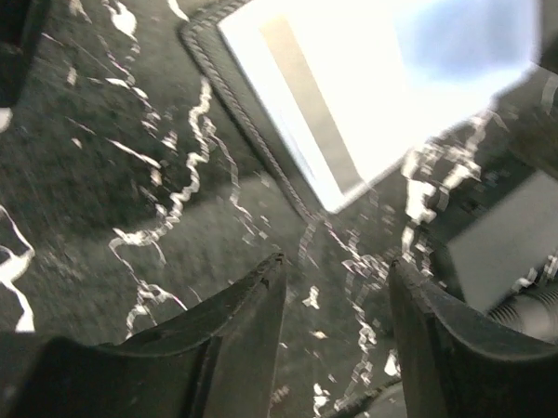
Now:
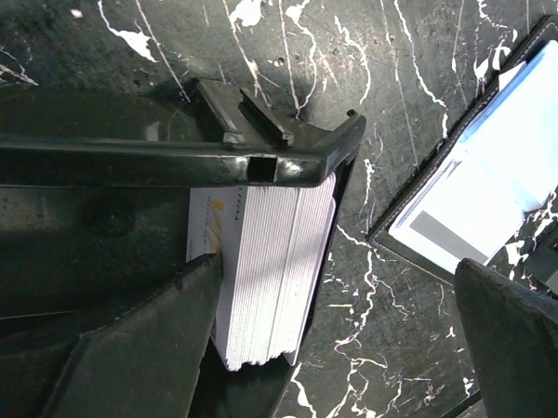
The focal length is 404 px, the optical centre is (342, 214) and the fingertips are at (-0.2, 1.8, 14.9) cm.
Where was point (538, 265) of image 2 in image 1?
[441, 227]
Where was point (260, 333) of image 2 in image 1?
out of view
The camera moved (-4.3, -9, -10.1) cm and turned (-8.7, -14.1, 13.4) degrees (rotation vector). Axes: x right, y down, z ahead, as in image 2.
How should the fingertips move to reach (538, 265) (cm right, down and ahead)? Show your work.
Match in image 1: (441, 227)
Lens distortion: small
Corrected for the turn = (441, 227) rotated by (8.7, 14.1, -13.4) degrees = (550, 125)
Disparity in y = 125 - 265 = -140 px
Pixels from centre = 125 - 214 = -89 px
Depth = (focal length * move down - pixels from centre * move ahead) / disparity = (404 * (-9) - (-89) * (-10.1)) / (-140) = (-3636 - 898.9) / (-140) = -4534.9 / (-140) = 32.4 cm
Right of the camera: about 15.9 cm
Down from the camera: about 4.1 cm
From the fingertips = (right, down, depth) - fingertips = (15.9, 4.1, 32.4) - (-0.2, 1.8, 14.9) = (16.1, 2.3, 17.5) cm
Between the fingers? no
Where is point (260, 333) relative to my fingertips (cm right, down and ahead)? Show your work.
Match in image 1: out of view, so can't triangulate
Estimated depth: about 15.8 cm
Right of the camera = (x - centre x) * depth / focal length = (260 - 342) * 15.8 / 404 = -3.2 cm
Down from the camera = (y - centre y) * depth / focal length = (333 - 214) * 15.8 / 404 = 4.7 cm
From the fingertips = (right, down, depth) - fingertips = (-3.2, 4.7, 15.8) - (-0.2, 1.8, 14.9) = (-3.0, 2.9, 0.9) cm
Between the fingers? no
